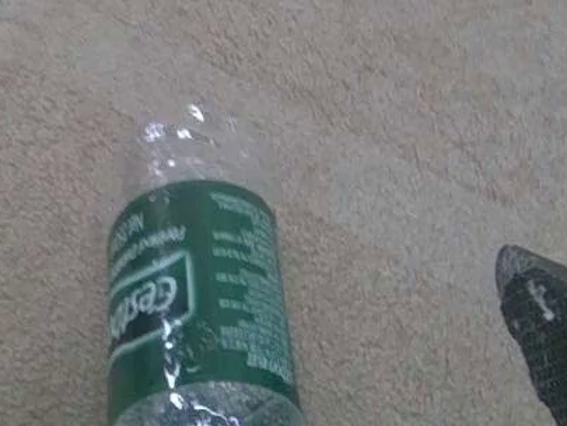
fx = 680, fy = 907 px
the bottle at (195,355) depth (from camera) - 18.5 centimeters
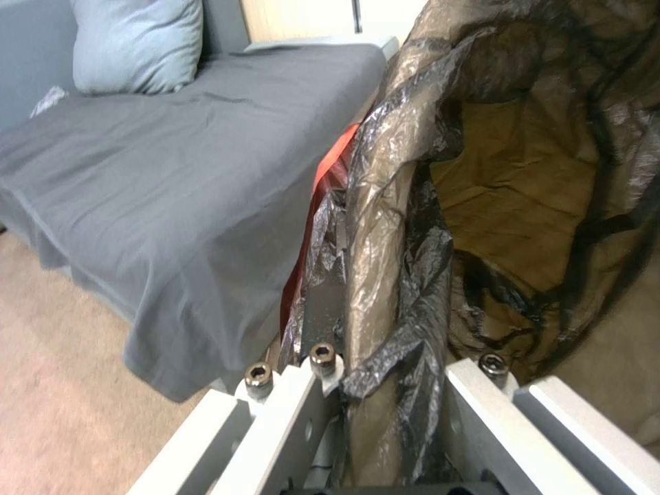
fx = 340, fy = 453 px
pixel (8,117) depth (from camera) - 109.0 centimeters
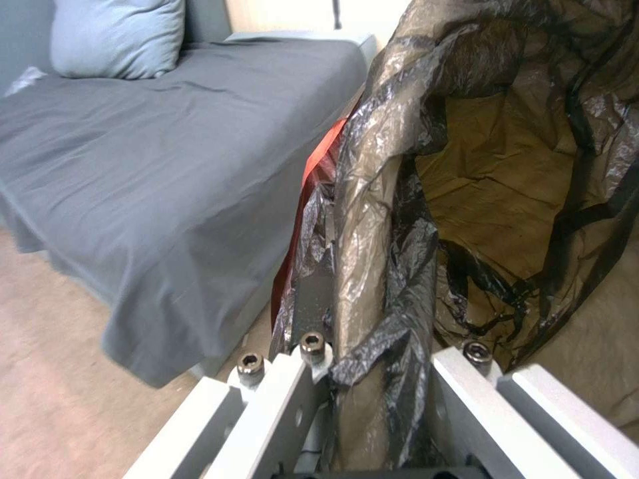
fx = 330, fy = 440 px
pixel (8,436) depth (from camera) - 55.6 centimeters
